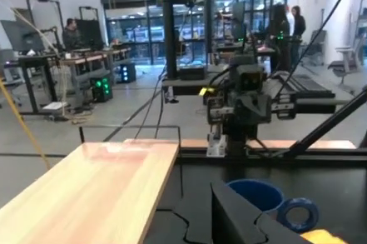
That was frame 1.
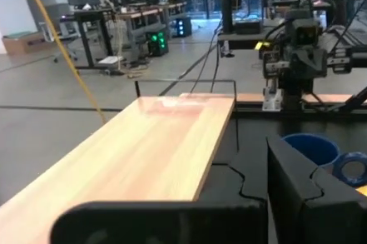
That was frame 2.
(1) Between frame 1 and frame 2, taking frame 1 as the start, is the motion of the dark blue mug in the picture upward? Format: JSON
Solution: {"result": "yes"}
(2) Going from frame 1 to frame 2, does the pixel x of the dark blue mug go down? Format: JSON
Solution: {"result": "no"}
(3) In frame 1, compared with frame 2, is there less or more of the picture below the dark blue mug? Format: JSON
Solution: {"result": "less"}
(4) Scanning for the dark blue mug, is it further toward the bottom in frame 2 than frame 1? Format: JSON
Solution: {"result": "no"}
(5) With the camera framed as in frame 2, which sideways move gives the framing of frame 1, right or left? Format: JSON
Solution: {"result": "right"}
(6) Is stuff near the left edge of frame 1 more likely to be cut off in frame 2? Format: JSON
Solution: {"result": "no"}
